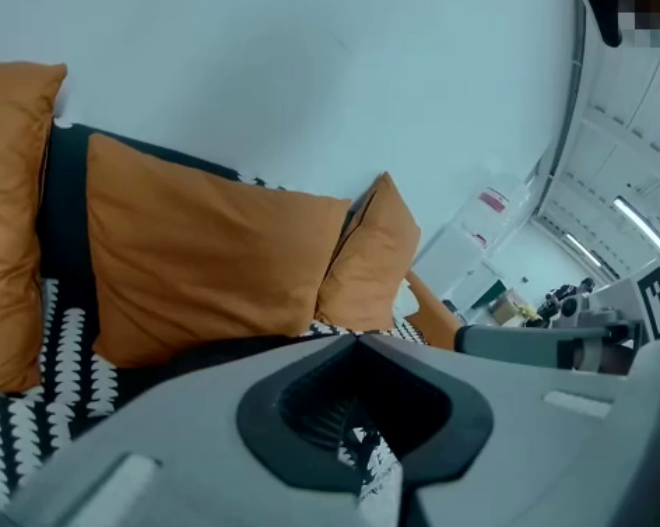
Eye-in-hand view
Q1. Estimate the true distance between the spot at pixel <227, 313> and the spot at pixel <250, 81>. Reply in plain English.
A1. A straight line from the spot at pixel <227, 313> to the spot at pixel <250, 81> would be 44.4 centimetres long.

Q2. How long would a straight line from the spot at pixel <457, 267> to the spot at pixel <414, 147> be? Reply in plain English.
A2. A straight line from the spot at pixel <457, 267> to the spot at pixel <414, 147> would be 85.7 centimetres long.

Q3. Depth of the spot at pixel <250, 81> from the viewer? Reply in plain English.
A3. The spot at pixel <250, 81> sits 31.4 centimetres from the camera.

Q4. So how far away from us is the spot at pixel <414, 147> in this picture? Reply in plain English.
A4. The range from the camera to the spot at pixel <414, 147> is 64.1 centimetres.

Q5. What's nearer the camera in this picture, the spot at pixel <383, 253> or the spot at pixel <284, 285>? Reply in plain English.
A5. For the spot at pixel <383, 253> versus the spot at pixel <284, 285>, closer to the camera is the spot at pixel <284, 285>.

